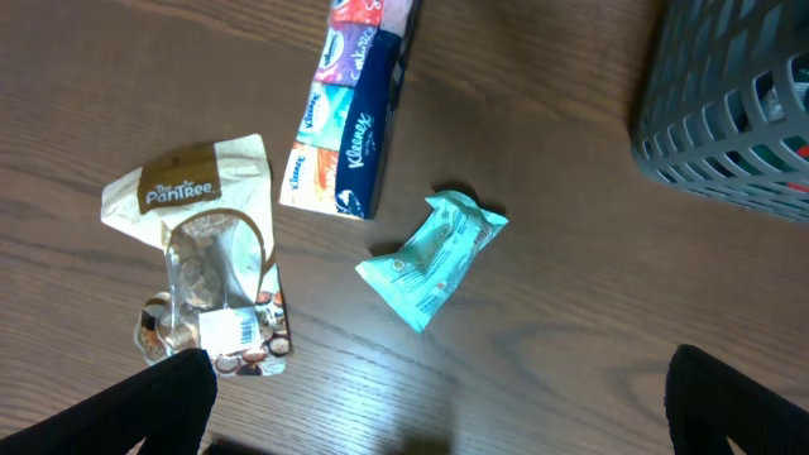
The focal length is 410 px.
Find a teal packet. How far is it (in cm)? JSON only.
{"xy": [417, 276], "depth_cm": 34.5}
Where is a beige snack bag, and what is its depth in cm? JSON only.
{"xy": [190, 204], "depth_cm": 35.6}
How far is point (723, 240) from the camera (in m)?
0.38
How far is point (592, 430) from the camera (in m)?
0.38
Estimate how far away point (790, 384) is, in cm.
37.0
